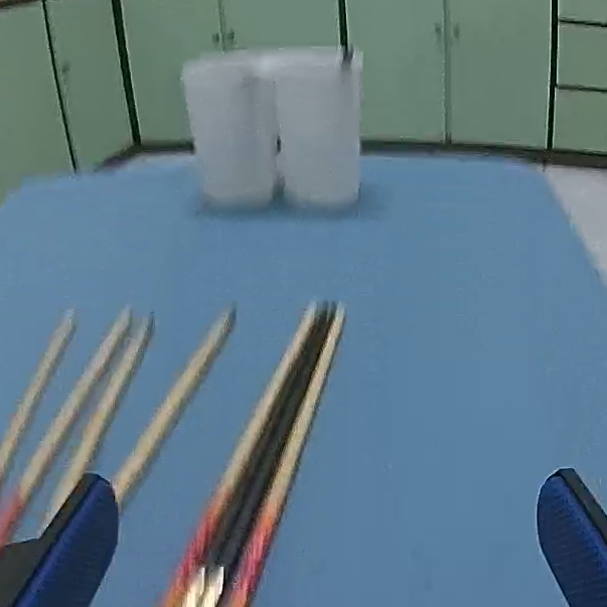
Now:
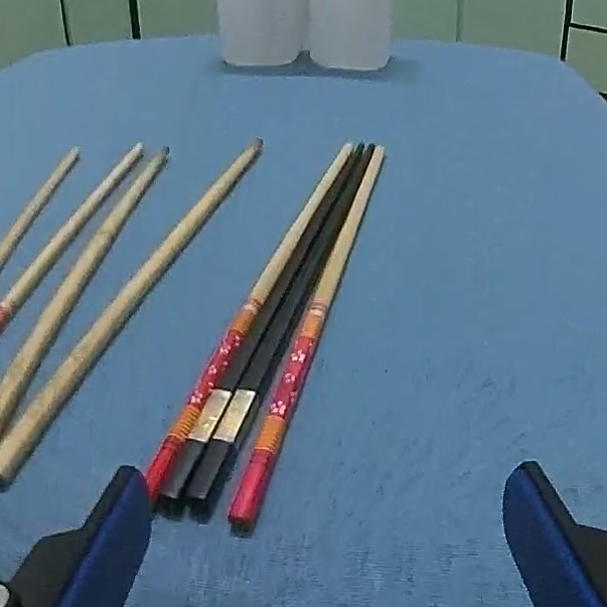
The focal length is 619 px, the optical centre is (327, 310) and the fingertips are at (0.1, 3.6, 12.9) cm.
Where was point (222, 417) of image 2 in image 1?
[203, 591]
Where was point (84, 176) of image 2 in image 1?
[81, 347]
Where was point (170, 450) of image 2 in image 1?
out of view
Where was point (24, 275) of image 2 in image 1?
[37, 455]
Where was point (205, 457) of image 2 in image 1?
out of view
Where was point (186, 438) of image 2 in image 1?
out of view
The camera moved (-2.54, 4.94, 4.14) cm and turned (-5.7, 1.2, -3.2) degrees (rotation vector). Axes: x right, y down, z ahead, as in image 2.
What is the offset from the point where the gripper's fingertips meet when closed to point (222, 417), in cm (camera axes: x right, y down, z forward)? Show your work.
Same point in image 1: (203, 591)
Lens distortion: too large to triangulate
Depth ~ 17.0 cm
Right of the camera = (x - centre x) * depth / focal length = (222 - 327) * 17.0 / 619 = -2.9 cm
Down from the camera = (y - centre y) * depth / focal length = (417 - 310) * 17.0 / 619 = 2.9 cm
Offset = (right, down, depth) - fingertips = (-2.9, 2.9, 17.0) - (0.1, 3.6, 12.9) = (-3.0, -0.7, 4.1) cm
Would the fingertips close on that exact spot? no
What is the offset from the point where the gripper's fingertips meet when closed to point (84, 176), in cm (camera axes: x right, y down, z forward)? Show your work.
Same point in image 1: (81, 347)
Lens distortion: too large to triangulate
Depth ~ 31.5 cm
Right of the camera ~ -13.3 cm
Down from the camera ~ -7.3 cm
Offset = (right, down, depth) - fingertips = (-13.3, -7.3, 31.5) - (0.1, 3.6, 12.9) = (-13.4, -10.9, 18.6) cm
Would the fingertips close on that exact spot? no
